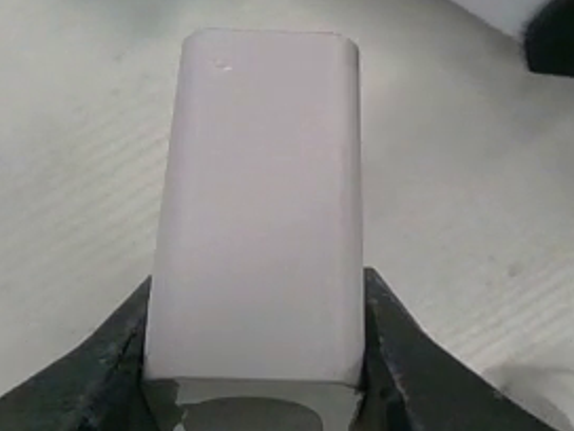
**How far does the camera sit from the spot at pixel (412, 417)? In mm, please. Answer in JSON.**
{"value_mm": 85}

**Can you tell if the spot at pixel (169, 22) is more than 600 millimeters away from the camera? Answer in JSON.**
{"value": false}

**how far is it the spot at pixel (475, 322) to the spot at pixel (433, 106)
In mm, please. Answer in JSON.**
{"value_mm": 69}

